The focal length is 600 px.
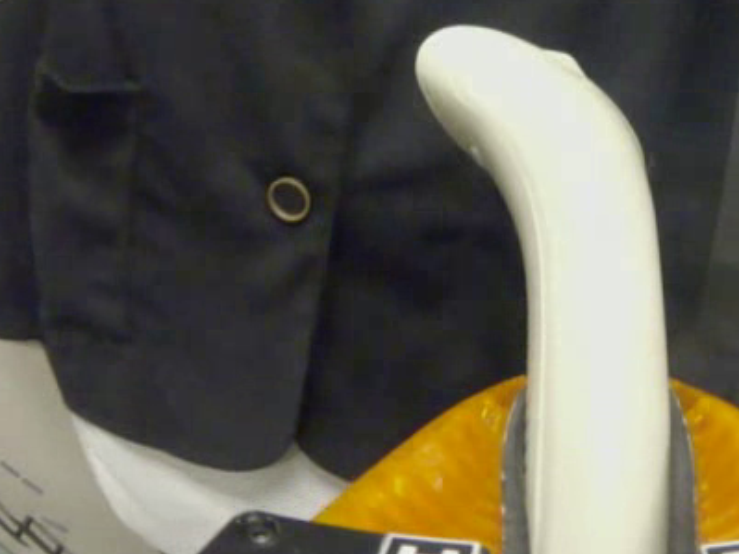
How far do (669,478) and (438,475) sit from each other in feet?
0.135

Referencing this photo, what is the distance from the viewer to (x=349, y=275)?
0.308m

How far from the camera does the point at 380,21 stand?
26.3 centimetres

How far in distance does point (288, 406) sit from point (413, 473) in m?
0.236

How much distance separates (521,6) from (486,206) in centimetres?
11.4

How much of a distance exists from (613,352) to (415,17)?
0.731 feet

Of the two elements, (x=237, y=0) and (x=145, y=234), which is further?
(x=145, y=234)

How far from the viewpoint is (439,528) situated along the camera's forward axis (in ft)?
0.295

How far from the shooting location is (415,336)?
31.5 centimetres

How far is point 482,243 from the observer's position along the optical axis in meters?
0.291

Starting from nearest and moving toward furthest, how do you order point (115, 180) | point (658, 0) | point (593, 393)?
1. point (593, 393)
2. point (658, 0)
3. point (115, 180)

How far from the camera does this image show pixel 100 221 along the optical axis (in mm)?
308

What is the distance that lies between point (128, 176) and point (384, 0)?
16.9cm

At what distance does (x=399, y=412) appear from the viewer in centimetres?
33.2

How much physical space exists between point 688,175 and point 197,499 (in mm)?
415

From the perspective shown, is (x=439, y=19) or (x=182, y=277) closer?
(x=439, y=19)

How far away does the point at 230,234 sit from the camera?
300 millimetres

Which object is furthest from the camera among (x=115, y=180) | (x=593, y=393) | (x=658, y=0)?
(x=115, y=180)

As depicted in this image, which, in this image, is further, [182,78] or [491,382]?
[491,382]

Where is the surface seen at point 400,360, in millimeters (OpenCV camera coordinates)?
(14, 51, 322)

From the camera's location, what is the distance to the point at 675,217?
13.19 inches

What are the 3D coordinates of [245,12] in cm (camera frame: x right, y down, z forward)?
(-7.1, -13.9, 26.4)

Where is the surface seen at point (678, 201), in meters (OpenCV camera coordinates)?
(0.190, -0.051, 0.331)
